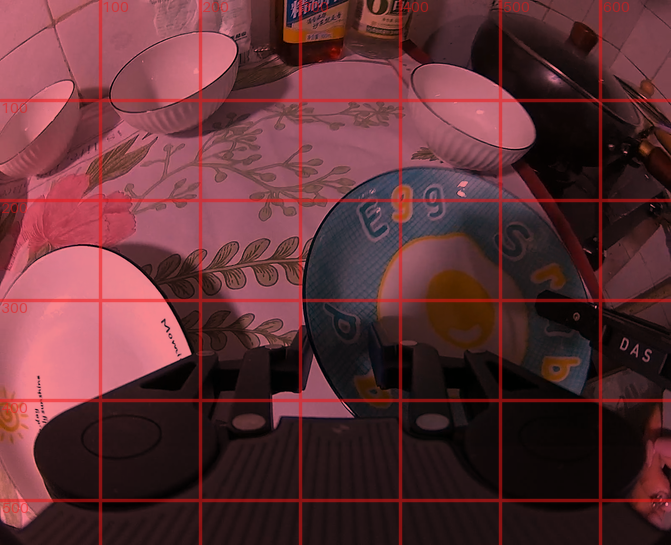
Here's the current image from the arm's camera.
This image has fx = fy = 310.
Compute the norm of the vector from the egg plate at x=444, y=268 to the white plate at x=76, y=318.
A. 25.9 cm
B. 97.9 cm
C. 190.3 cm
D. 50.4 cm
A.
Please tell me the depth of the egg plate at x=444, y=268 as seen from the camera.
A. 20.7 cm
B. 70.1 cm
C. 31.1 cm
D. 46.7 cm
A.
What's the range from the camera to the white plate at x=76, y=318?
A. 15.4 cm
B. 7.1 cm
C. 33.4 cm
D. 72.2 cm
A.
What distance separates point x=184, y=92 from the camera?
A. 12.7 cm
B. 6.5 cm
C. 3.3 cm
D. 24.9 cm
D.
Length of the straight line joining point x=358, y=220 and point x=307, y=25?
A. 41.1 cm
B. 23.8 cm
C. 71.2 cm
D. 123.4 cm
B.
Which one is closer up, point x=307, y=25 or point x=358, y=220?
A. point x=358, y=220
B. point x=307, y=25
A.
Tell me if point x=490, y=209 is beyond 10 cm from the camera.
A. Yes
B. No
A.
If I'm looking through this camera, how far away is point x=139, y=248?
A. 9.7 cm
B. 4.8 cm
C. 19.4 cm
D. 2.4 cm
C.
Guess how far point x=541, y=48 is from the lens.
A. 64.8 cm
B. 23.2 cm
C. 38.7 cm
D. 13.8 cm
B.
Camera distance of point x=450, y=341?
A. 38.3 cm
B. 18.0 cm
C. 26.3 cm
B.
